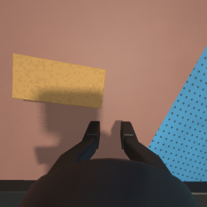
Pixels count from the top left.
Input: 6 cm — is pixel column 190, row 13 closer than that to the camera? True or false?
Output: false
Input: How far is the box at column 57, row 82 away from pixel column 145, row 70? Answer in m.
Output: 0.093 m
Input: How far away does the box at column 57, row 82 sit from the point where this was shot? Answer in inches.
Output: 3.8 in
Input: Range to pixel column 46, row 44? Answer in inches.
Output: 4.4 in
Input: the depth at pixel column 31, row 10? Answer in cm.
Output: 10.6 cm
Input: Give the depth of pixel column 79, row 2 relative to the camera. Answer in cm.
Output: 10.7 cm
